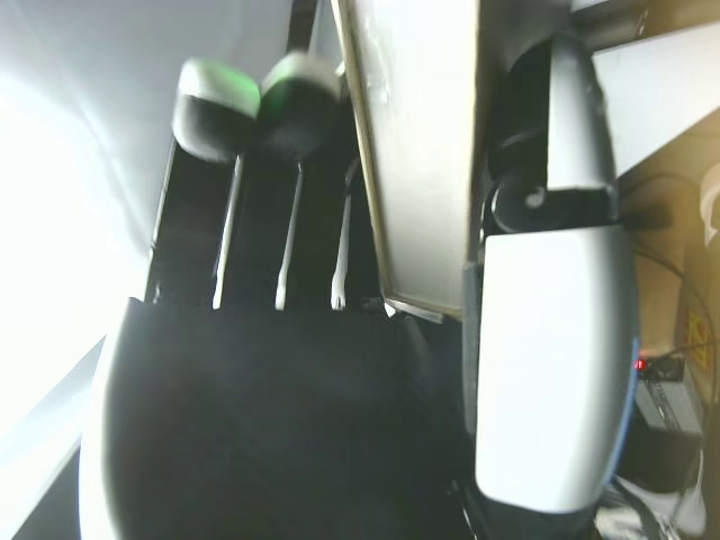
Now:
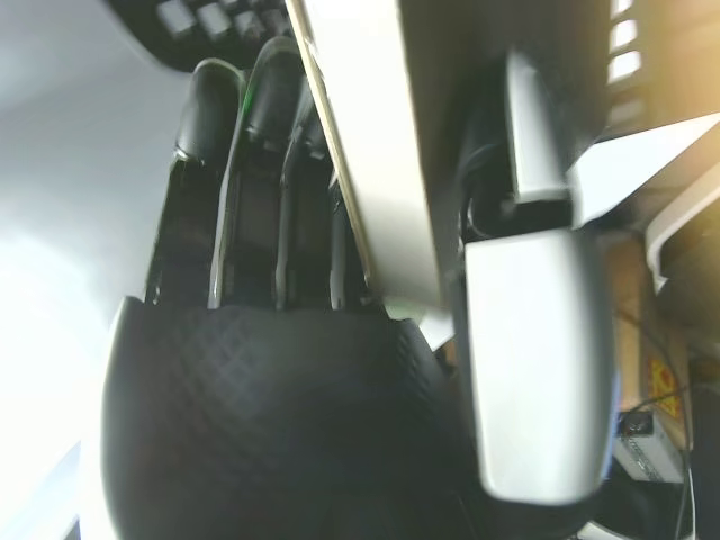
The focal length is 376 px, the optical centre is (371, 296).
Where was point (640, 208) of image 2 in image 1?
[697, 154]
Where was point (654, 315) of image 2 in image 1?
[697, 266]
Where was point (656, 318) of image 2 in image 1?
[699, 270]
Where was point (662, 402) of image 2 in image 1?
[694, 351]
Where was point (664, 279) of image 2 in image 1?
[713, 231]
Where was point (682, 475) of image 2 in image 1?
[701, 426]
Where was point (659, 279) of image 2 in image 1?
[709, 230]
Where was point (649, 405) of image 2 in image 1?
[682, 353]
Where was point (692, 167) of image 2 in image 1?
out of view
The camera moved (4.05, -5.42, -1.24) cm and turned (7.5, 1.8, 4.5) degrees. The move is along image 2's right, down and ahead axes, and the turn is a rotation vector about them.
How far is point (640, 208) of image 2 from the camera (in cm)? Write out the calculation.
In image 1: (697, 154)
Lens distortion: too large to triangulate
Depth ≈ 85.1 cm
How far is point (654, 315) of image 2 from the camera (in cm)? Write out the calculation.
In image 1: (697, 266)
Lens distortion: too large to triangulate
Depth ≈ 78.5 cm
